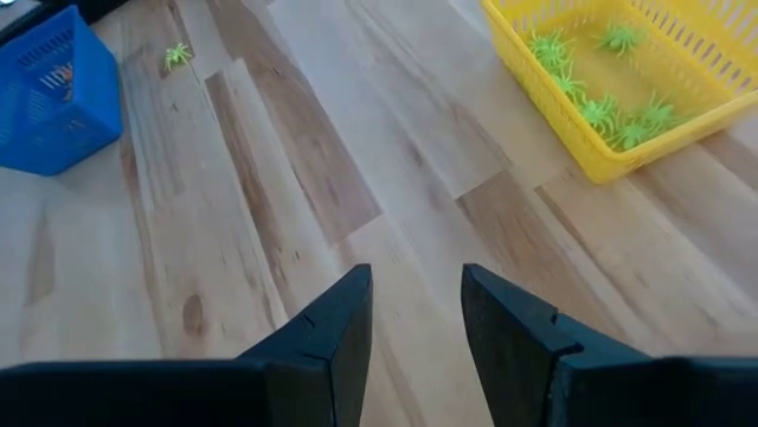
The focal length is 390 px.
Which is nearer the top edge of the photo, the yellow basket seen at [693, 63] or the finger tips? the yellow basket seen at [693, 63]
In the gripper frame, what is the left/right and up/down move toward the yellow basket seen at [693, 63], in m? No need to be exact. right by 0.17 m / up by 0.06 m
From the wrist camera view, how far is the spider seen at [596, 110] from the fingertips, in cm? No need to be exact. 19 cm
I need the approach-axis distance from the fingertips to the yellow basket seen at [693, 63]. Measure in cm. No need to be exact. 15 cm
